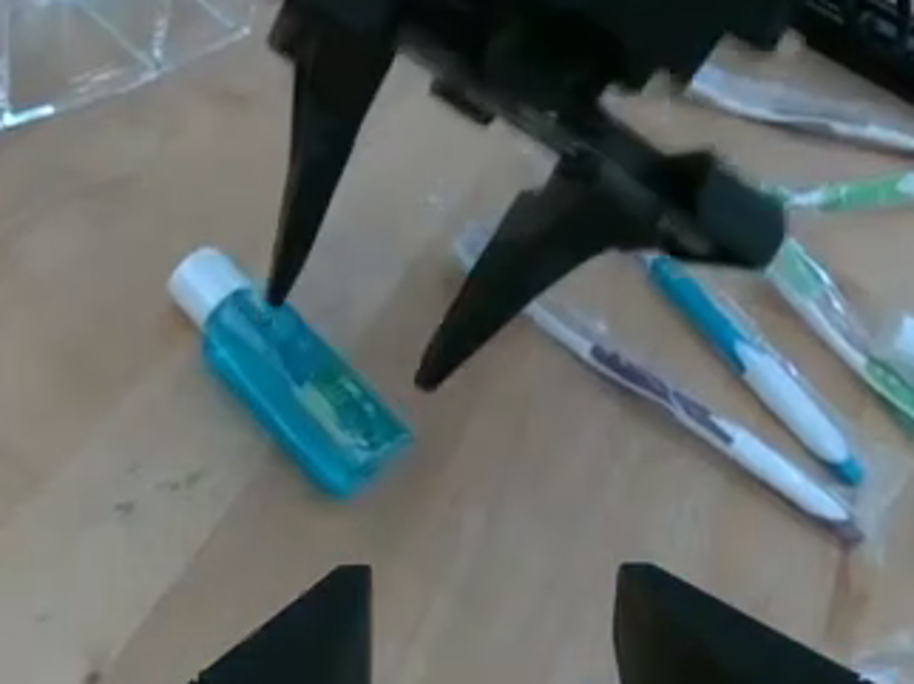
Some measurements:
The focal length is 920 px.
Viewed from the camera, which direction does the toothbrush near (753, 359) move if it trades places with the blue bottle near (293, 381): left or right? left
In a left-right flipped copy of this picture, which side would the toothbrush near (753, 359) be on relative to the blue bottle near (293, 381), right or left? left
